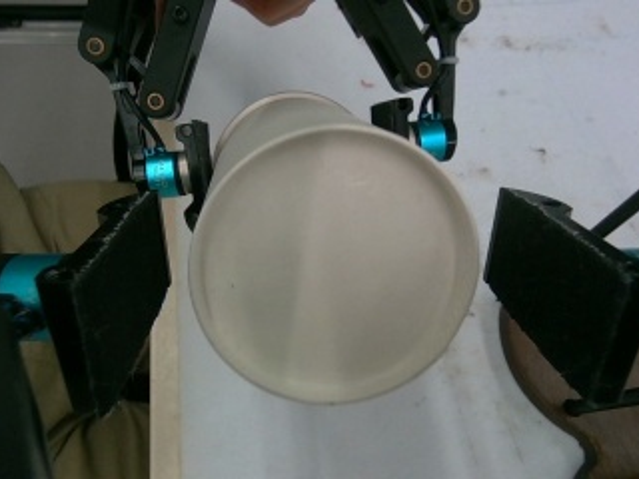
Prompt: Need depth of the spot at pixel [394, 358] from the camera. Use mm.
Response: Its depth is about 84 mm.

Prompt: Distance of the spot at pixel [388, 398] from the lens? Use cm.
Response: Its depth is about 22.7 cm.

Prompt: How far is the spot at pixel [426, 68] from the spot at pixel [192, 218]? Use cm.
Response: About 8.8 cm apart.

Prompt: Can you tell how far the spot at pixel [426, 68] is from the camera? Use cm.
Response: I'd say 13.8 cm.

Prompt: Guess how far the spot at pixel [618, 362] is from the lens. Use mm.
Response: Depth: 70 mm.

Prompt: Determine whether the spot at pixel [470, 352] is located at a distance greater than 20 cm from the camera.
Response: Yes

